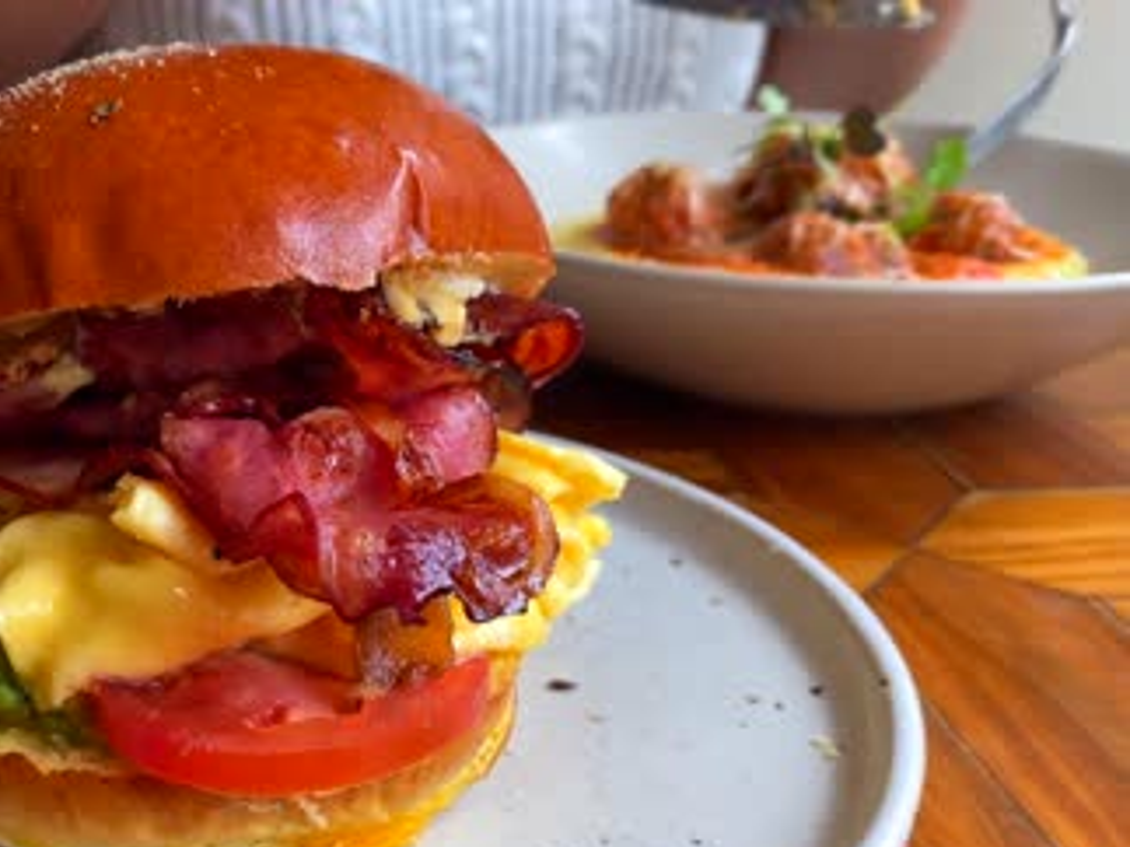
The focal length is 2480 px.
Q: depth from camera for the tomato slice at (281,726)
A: 379 mm
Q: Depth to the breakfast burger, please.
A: 384 mm
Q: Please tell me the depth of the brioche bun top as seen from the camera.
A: 379 mm
